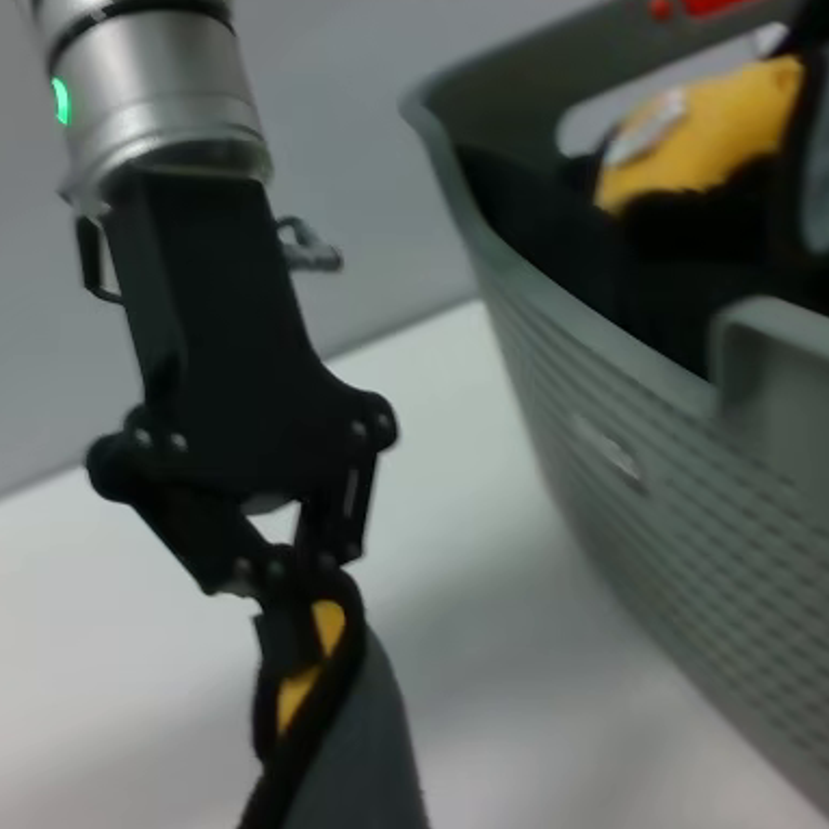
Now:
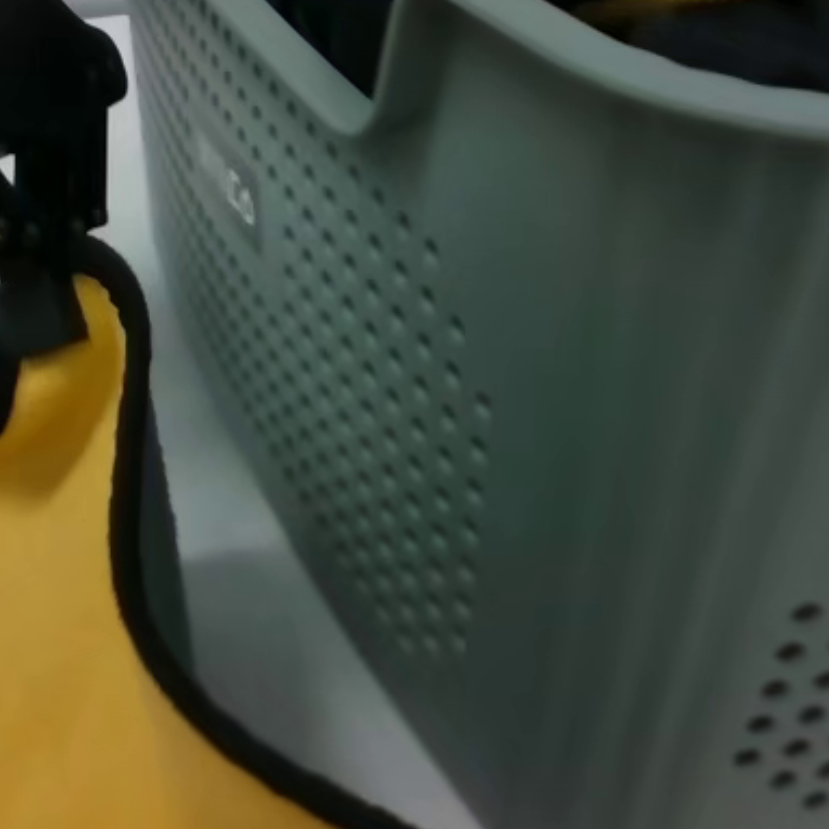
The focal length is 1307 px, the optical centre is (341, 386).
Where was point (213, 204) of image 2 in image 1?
[598, 465]
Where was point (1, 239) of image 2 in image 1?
moved
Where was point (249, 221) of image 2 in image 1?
[634, 476]
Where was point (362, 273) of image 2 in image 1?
[737, 505]
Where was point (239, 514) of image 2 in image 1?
[677, 710]
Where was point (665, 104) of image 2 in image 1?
out of view
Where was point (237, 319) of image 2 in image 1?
[638, 548]
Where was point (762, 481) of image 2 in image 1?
out of view
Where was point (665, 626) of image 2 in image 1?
out of view
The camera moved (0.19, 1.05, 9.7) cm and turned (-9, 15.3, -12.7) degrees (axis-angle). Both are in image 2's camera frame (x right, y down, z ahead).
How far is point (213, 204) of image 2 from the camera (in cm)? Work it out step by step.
In image 1: (598, 465)
Lens distortion: small
Without the rotation = (598, 465) rotated by (9, -15.3, 12.7) degrees = (247, 275)
Parallax in y = 275 − 204 = 71 px
Pixels from centre = 275 − 386 = -111 px
Depth = (focal length × move down − pixels from centre × move ahead) / parallax = (1307 × 1.05 − (-111) × 9.7) / 71 = (1372.35 − (-1076.7)) / 71 = 2449.05 / 71 = 34.5 cm
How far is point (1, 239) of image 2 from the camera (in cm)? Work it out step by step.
In image 1: it moved, so can't triangulate
Depth by eye ≈ 28.0 cm
